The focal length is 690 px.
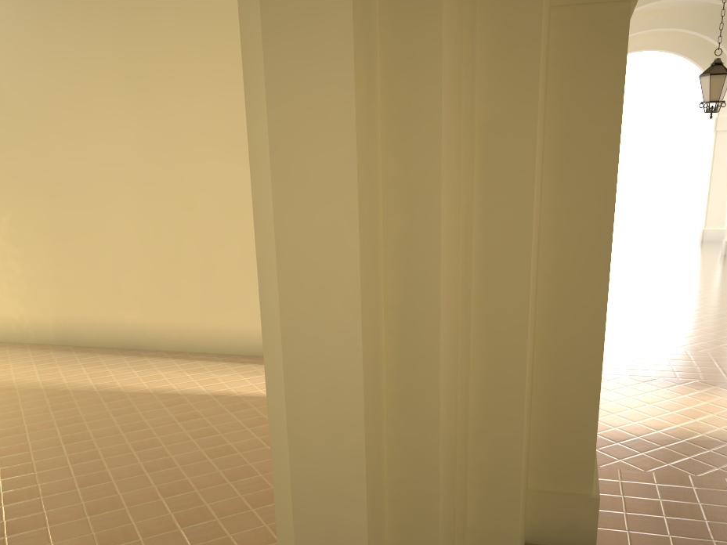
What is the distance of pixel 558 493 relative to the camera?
4711 millimetres

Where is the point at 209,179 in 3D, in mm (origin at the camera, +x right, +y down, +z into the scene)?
(-2185, -1293, 10116)

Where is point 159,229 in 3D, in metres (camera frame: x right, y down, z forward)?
(-3.03, -0.61, 10.47)

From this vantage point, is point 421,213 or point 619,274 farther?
point 619,274

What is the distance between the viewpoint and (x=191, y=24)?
9.85m

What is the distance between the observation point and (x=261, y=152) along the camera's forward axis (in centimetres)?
312

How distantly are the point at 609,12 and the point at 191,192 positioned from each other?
7.14 metres

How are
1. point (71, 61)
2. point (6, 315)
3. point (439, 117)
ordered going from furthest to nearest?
point (6, 315) > point (71, 61) > point (439, 117)

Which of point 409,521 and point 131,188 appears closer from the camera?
point 409,521

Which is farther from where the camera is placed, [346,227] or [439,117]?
[439,117]

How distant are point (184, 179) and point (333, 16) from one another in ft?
26.4

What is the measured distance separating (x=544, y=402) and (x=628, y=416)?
3.19 meters

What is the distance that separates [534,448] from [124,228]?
25.7ft

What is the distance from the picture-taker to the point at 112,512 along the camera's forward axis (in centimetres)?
548

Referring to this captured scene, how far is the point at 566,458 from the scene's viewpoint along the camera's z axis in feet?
15.4

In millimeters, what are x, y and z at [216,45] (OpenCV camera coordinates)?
(-1959, -2986, 9791)

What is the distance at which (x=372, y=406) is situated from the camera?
2.91 meters

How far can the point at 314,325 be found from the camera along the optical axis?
2.79m

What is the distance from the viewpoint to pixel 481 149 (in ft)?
11.8

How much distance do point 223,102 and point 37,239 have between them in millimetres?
3891

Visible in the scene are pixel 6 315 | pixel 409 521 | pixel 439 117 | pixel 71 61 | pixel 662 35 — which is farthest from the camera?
pixel 662 35

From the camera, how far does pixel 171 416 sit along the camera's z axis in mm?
7770

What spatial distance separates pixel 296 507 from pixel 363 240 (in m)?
1.22
